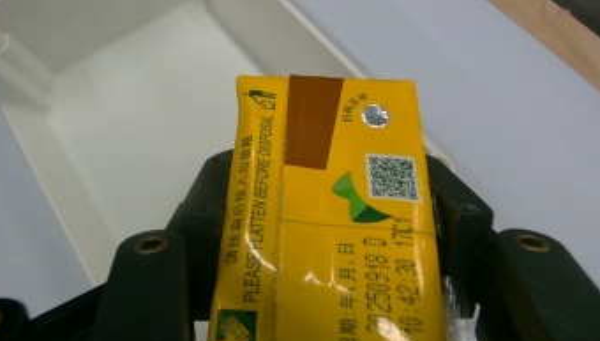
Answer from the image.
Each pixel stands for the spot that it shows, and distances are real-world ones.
[request] Give me the direct distance from the spot at (242, 85) to the spot at (175, 237).
[reply] 0.041m
[request] the depth at the yellow drink carton at (334, 239)?
[reply] 0.075m
[request] closer to camera: the spot at (300, 246) or the spot at (96, 216)?
[reply] the spot at (300, 246)
[request] Any idea how far the yellow drink carton at (334, 239) is from the spot at (207, 264)?
[reply] 0.026m
